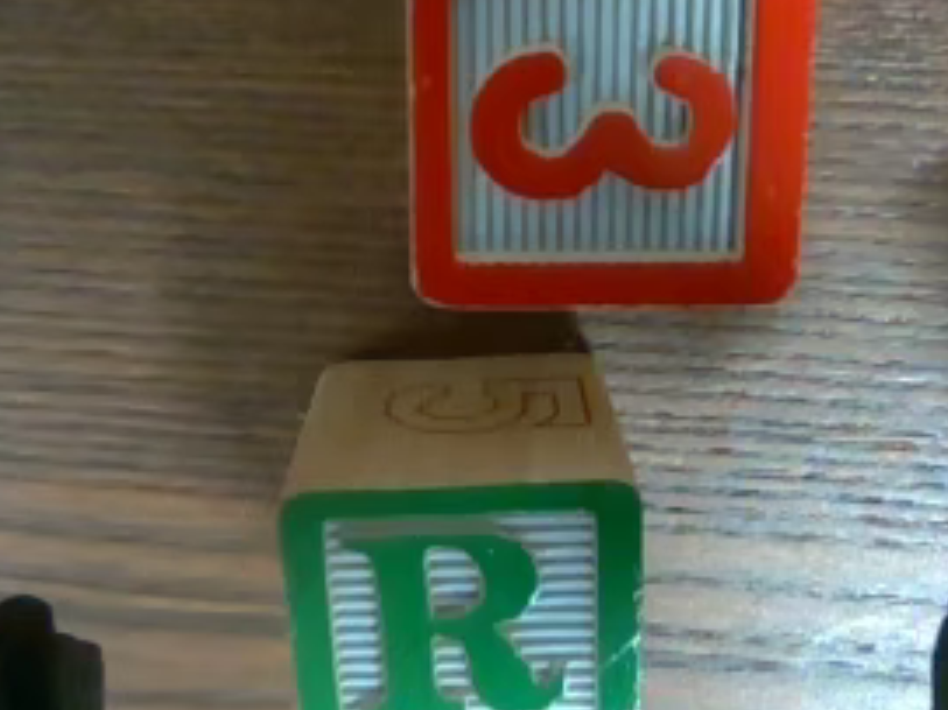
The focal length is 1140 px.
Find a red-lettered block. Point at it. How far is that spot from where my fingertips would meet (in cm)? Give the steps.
Where the fingertips would meet: pixel (452, 669), depth: about 9.5 cm
Red-lettered block: pixel (610, 15), depth: about 8.3 cm
Ahead = object depth - fingertip depth = 8.3 - 9.5 = -1.2 cm
Right of the fingertips: about 1.2 cm
Down from the fingertips: about -5.2 cm
Straight-line distance = sqrt(ahead^2 + right^2 + down^2) = sqrt((-1.2)^2 + 1.2^2 + (-5.2)^2) = 5.5 cm
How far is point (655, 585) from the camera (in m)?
0.131
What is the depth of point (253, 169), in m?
0.119
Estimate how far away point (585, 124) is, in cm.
8.6
